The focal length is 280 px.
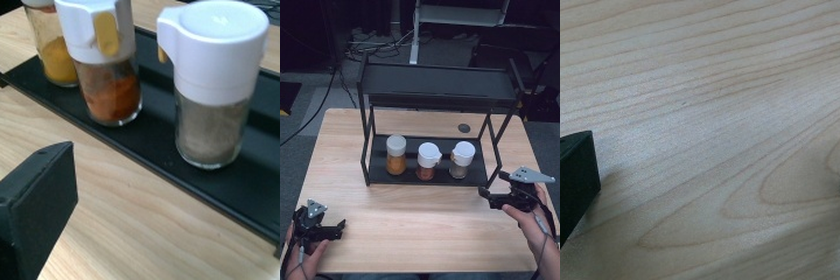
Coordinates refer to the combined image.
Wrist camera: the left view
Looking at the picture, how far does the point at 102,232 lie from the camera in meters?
0.24

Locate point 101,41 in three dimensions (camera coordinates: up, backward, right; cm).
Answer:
(7.3, -21.2, -2.8)

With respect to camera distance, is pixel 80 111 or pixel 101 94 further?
pixel 80 111

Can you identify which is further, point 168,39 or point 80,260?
point 80,260

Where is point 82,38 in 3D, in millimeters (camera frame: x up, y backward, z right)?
(79, -220, -44)

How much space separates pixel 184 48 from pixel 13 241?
145 millimetres

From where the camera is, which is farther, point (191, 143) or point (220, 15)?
point (191, 143)

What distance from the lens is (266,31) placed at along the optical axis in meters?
0.16

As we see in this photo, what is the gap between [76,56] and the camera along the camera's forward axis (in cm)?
23.9

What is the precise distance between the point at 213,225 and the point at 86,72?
170 mm

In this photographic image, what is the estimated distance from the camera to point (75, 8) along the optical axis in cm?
20.5

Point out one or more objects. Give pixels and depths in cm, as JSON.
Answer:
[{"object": "black metal two-tier rack", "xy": [251, 179], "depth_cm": 24.1}]

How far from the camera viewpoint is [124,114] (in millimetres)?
286

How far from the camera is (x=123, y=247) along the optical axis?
0.23 metres

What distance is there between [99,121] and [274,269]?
0.20 metres

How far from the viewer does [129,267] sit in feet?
0.72

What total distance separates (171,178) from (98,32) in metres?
0.13

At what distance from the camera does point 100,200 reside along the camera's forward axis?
0.26 metres
